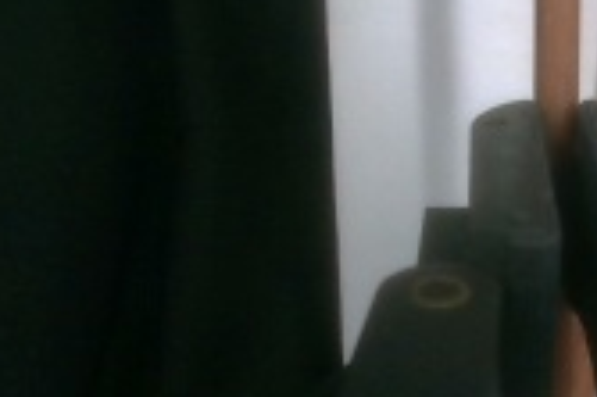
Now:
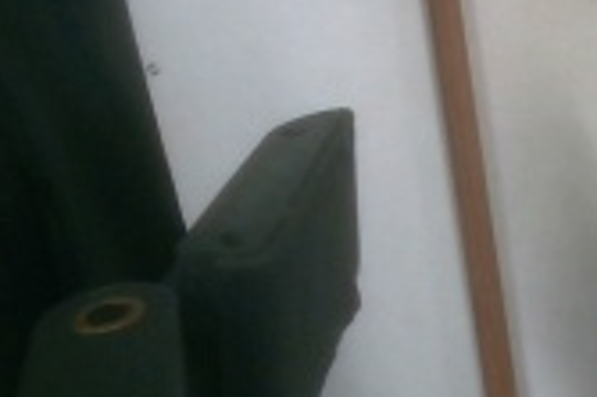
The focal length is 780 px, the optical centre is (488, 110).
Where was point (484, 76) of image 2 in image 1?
out of view
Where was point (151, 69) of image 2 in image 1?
out of view
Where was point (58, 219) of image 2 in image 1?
[171, 46]
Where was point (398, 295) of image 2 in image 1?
hidden
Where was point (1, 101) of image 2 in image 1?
out of view
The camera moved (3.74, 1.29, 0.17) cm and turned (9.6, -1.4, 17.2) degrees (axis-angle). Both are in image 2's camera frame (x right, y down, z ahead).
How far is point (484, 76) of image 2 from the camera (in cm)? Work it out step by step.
In image 1: out of view, so can't triangulate
Depth by eye ≈ 15.9 cm
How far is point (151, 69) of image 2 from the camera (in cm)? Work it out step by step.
In image 1: out of view, so can't triangulate
Depth by eye ≈ 16.0 cm
